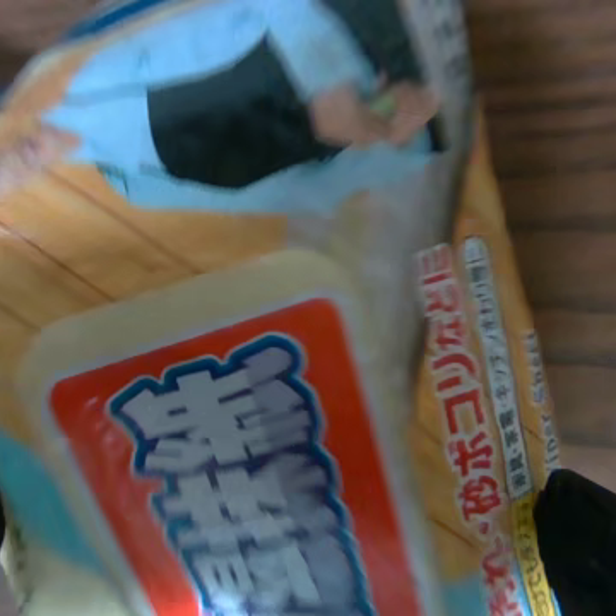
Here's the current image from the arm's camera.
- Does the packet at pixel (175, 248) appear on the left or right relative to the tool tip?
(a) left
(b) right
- (a) left
